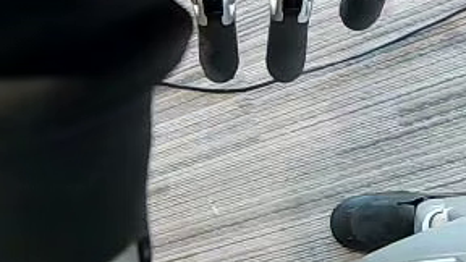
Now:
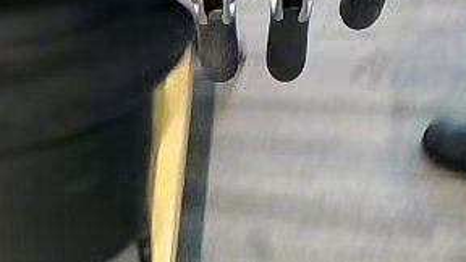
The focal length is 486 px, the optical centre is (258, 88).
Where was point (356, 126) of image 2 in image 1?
[263, 221]
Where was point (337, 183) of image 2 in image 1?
out of view
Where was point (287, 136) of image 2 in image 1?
[201, 253]
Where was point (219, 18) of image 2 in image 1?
on the gripper
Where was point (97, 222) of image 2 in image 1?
on the gripper
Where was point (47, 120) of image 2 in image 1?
on the gripper
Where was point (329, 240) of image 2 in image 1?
out of view
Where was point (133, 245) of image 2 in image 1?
on the gripper
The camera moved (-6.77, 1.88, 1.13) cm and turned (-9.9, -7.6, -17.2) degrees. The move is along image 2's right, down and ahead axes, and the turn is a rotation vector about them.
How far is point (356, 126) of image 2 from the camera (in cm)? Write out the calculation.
Match in image 1: (263, 221)
Lens distortion: small
Without the rotation = (263, 221) rotated by (9.9, 7.6, 17.2) degrees = (300, 141)
Shift in x = 300 − 356 = -56 px
Pixels from centre = 300 − 258 = 42 px
Depth = (focal length × move right − pixels from centre × move ahead) / shift = (486 × (-6.77) − 42 × 1.13) / (-56) = (-3290.22 − 47.46) / (-56) = -3337.68 / (-56) = 59.6 cm
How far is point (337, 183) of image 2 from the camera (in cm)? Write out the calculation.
Match in image 1: out of view, so can't triangulate
Depth by eye ≈ 59.5 cm
